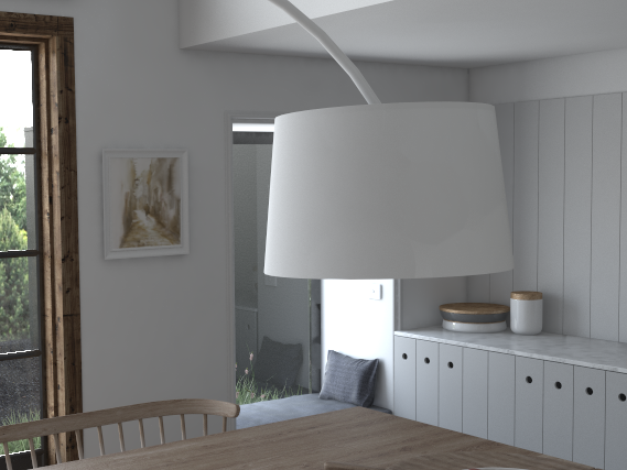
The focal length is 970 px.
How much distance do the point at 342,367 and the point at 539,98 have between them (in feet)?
5.74

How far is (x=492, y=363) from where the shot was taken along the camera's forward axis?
15.7ft

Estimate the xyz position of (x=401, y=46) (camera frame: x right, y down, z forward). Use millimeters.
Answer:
(387, -851, 4509)

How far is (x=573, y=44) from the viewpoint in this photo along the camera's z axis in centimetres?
466

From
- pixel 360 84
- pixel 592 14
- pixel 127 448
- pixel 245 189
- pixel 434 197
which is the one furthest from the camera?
pixel 245 189

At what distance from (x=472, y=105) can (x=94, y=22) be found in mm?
2689

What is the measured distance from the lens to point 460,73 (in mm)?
5507

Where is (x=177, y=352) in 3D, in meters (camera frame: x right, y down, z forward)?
(-0.61, 0.53, 4.36)

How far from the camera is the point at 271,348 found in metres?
5.48

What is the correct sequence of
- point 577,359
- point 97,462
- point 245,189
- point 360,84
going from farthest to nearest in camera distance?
point 245,189
point 577,359
point 97,462
point 360,84

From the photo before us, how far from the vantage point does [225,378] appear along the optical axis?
4.53 m

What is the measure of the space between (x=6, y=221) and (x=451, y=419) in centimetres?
242

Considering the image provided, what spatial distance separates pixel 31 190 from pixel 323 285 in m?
2.13

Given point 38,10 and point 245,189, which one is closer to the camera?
point 38,10

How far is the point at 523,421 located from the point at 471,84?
191 cm

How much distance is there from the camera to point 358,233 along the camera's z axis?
64.3 inches

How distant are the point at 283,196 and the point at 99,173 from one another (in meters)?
2.48

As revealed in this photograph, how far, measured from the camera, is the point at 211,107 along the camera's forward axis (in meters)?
4.43

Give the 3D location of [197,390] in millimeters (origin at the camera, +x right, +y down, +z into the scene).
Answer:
(-527, 714, 4435)

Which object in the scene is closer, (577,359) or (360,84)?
(360,84)

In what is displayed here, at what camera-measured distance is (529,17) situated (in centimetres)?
380

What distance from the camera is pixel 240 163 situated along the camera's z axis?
5287mm

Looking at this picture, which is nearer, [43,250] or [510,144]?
[43,250]
